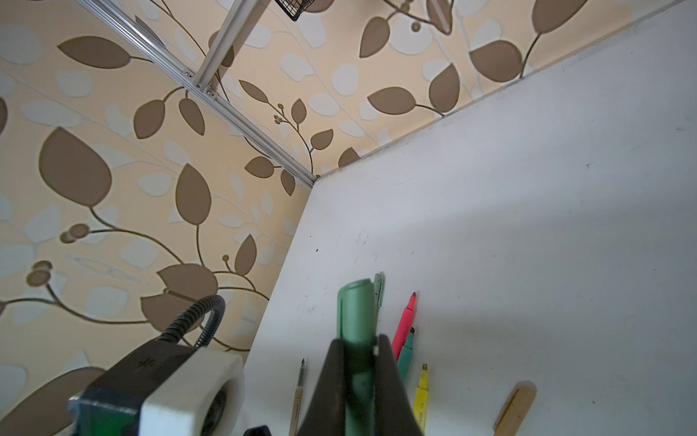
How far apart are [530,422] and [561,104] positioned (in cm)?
40.1

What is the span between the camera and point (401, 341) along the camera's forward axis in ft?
1.14

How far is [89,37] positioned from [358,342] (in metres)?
0.87

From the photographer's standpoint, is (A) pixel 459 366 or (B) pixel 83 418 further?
(A) pixel 459 366

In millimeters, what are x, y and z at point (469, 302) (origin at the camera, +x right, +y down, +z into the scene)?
(159, 103, 318)

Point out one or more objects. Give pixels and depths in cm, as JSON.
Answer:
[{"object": "white table", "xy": [530, 226], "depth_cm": 30.9}, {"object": "pink marker", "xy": [404, 321], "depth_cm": 35.6}, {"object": "green cap", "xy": [354, 310], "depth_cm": 9.1}]

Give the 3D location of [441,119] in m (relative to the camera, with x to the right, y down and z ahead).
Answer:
(0.222, -0.219, 0.571)

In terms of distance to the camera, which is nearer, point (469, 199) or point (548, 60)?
point (469, 199)

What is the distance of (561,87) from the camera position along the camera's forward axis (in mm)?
374

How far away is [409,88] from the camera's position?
547mm

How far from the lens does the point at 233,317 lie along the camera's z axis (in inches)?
26.79

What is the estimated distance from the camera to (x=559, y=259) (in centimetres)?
27.2

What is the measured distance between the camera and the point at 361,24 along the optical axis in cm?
47.1

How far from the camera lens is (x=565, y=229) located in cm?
28.1

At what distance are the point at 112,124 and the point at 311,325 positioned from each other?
24.05 inches

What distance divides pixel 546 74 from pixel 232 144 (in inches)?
30.68

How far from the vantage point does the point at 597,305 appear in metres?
0.23

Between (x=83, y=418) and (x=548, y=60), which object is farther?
(x=548, y=60)
